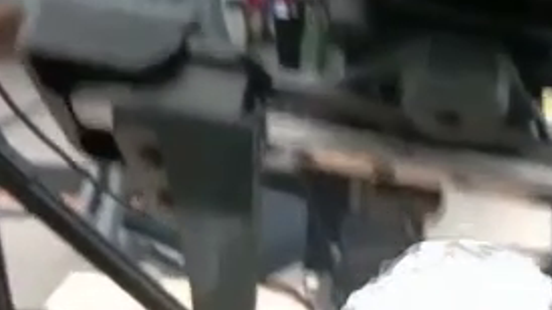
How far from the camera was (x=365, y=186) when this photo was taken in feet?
0.54

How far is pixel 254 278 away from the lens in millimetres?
142

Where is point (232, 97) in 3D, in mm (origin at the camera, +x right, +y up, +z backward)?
(-8, 12, -145)

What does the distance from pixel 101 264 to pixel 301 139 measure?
1.592 ft

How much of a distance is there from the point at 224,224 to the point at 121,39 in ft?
0.14

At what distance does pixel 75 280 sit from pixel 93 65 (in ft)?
2.29

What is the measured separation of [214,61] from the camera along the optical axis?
151mm

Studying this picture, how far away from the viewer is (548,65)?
0.15m

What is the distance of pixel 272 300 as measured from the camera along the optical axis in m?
0.76

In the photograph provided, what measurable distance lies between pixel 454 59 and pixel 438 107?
0.038 feet

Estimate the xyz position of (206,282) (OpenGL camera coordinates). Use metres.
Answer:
(-0.014, -0.027, -0.141)

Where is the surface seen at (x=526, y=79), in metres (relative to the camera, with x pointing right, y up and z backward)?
(0.060, 0.018, -0.152)

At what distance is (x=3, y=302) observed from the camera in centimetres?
64.3

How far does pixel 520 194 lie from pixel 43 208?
511 mm

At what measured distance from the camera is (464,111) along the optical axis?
147 millimetres

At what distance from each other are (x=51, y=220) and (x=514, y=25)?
52.0 centimetres

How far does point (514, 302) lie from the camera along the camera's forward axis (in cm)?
8.1

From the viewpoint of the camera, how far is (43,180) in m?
0.60
